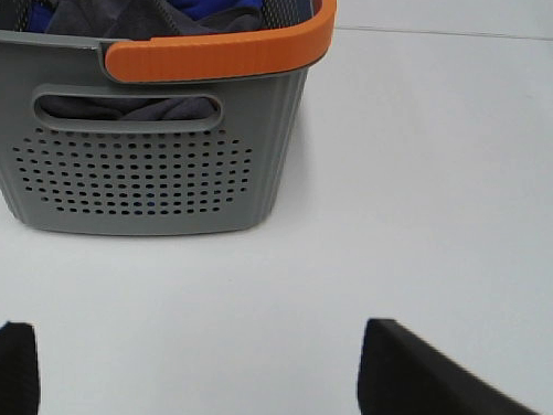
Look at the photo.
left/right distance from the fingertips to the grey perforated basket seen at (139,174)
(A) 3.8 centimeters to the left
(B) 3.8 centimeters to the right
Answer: A
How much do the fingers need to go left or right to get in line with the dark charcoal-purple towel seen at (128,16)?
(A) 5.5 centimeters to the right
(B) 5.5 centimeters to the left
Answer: B
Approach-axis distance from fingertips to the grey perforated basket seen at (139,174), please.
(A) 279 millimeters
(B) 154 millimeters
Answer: A
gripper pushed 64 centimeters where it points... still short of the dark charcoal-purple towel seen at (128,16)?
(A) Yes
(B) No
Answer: B
